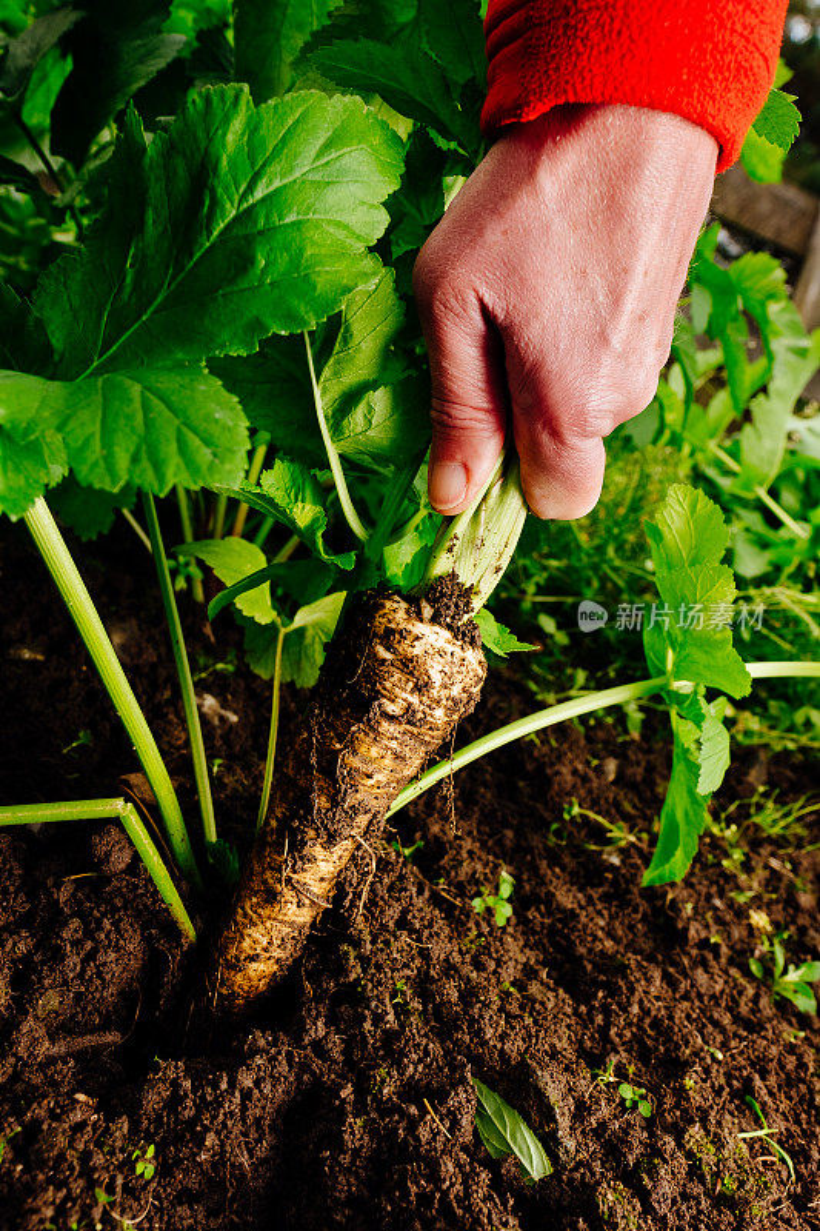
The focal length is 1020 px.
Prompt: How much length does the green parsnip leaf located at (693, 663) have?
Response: 13.7 centimetres

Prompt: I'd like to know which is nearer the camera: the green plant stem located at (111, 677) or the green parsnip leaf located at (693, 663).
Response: the green plant stem

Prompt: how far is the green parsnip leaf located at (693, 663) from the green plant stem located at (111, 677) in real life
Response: 19.4 centimetres

